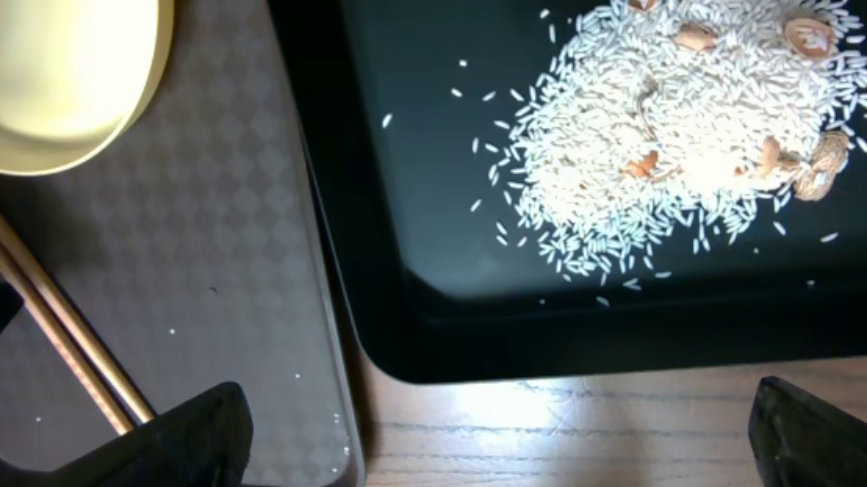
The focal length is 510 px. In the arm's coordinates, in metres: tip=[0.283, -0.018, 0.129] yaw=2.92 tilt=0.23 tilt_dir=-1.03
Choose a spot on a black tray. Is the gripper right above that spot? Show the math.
Black tray: at (468, 313)
Going straight down, the gripper lands at: (541, 237)
Gap right in the image ≈ -0.034 m
Gap up in the image ≈ -0.041 m
Image right, in the arm's axes = (cos(yaw), sin(yaw)) = (cos(2.92), sin(2.92)) = (-0.976, 0.220)
Image up, in the arm's axes = (-sin(yaw), cos(yaw)) = (-0.220, -0.976)
Move = gap right × image right + gap up × image up = -0.034 × (-0.976, 0.220) + (-0.041) × (-0.220, -0.976) = (0.042, 0.033) m
Goal = tip + move = (0.283, -0.018) + (0.042, 0.033) = (0.325, 0.015) m
Distance to move = √(0.042² + 0.033²) = 0.053 m
Lined up (within 0.02 m)? 0.053 ≥ 0.02, so no
